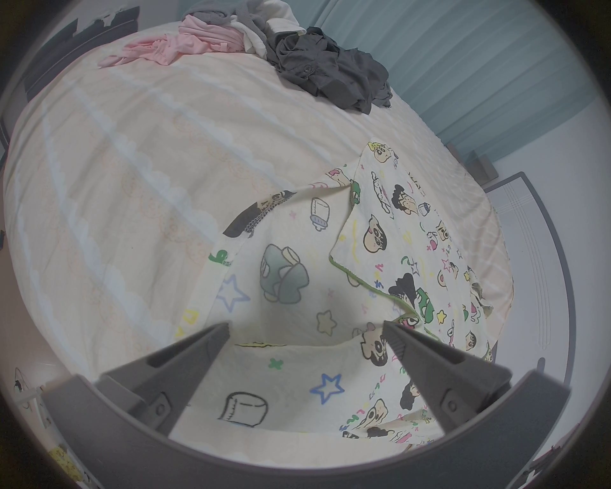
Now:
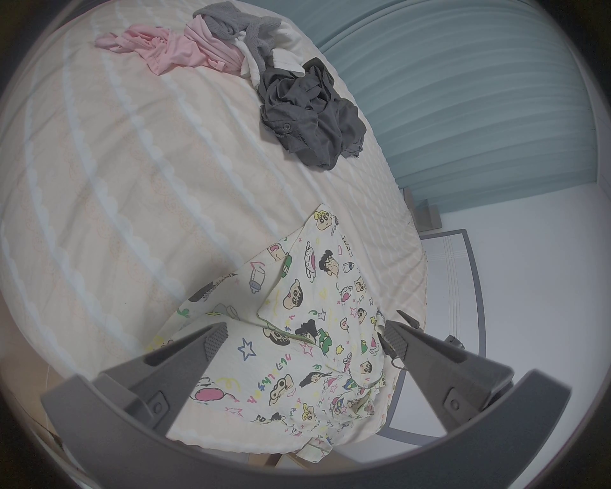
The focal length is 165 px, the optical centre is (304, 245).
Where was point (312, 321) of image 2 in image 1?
[409, 276]
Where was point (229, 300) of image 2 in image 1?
[285, 239]
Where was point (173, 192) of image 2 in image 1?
[199, 127]
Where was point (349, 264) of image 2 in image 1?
[425, 205]
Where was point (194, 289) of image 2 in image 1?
[230, 219]
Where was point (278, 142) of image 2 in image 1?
[304, 90]
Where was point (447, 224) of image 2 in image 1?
[503, 171]
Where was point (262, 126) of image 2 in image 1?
[283, 80]
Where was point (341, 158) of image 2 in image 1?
[374, 106]
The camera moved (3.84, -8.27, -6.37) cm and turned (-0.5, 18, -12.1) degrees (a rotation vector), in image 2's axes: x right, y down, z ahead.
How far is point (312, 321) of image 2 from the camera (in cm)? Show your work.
In image 1: (409, 276)
Lens distortion: too large to triangulate
Estimated depth ~ 27.7 cm
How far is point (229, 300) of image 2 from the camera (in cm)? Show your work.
In image 1: (285, 239)
Lens distortion: too large to triangulate
Estimated depth ~ 18.9 cm
